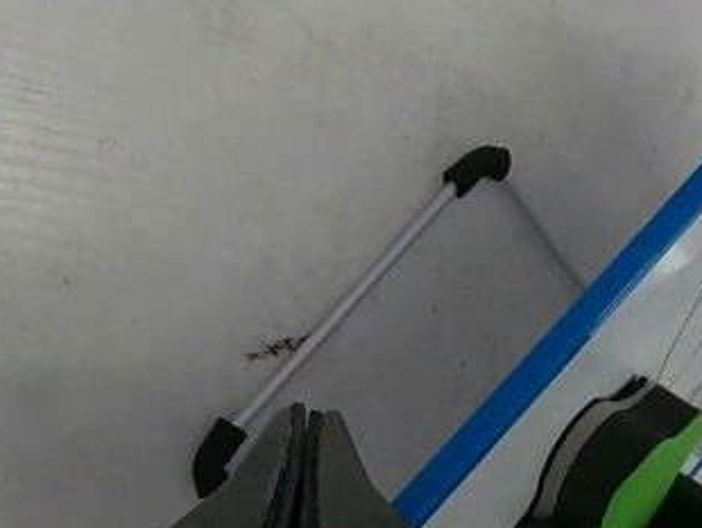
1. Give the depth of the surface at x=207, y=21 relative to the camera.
274mm.
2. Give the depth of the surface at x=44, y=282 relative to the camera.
254mm.
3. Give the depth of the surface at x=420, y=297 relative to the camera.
314mm.
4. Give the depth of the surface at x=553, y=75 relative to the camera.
337mm.
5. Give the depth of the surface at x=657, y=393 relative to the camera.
195mm.
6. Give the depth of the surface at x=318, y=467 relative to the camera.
111mm.
